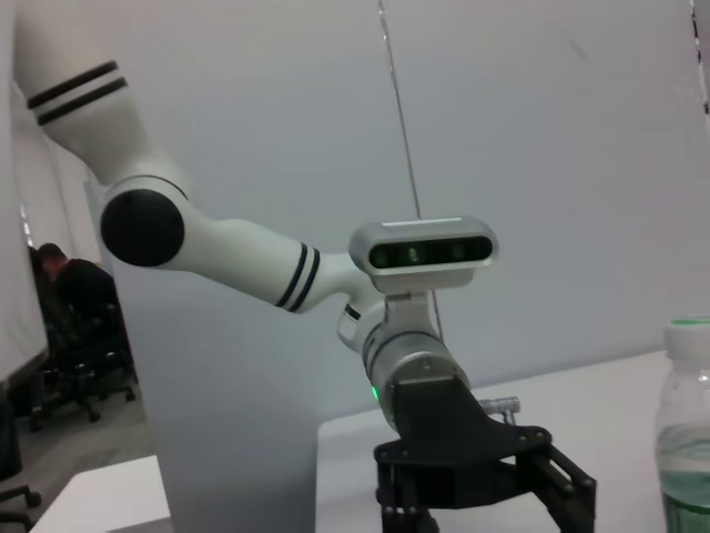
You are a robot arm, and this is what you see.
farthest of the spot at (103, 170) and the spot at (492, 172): The spot at (492, 172)
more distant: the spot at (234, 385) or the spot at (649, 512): The spot at (234, 385)
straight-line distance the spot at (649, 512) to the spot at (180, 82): 27.4 inches
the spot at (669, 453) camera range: 14.9 inches
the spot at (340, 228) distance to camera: 34.8 inches
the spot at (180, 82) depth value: 33.4 inches
